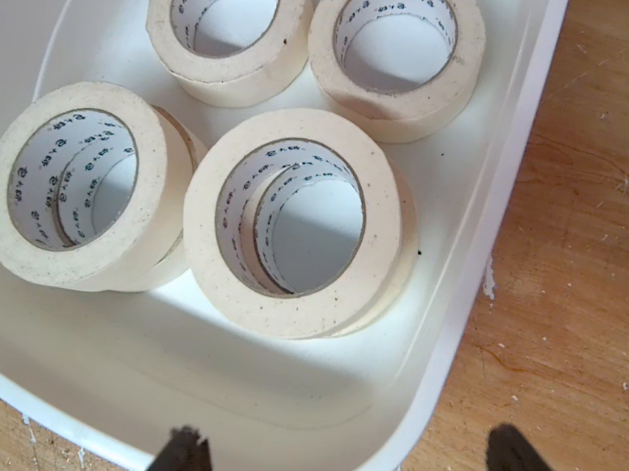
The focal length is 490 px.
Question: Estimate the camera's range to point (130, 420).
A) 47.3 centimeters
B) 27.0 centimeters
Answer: B) 27.0 centimeters

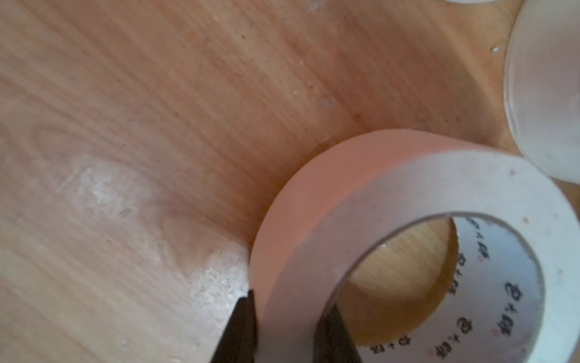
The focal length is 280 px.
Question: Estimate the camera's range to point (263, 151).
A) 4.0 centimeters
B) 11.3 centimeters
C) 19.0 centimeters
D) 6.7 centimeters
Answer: B) 11.3 centimeters

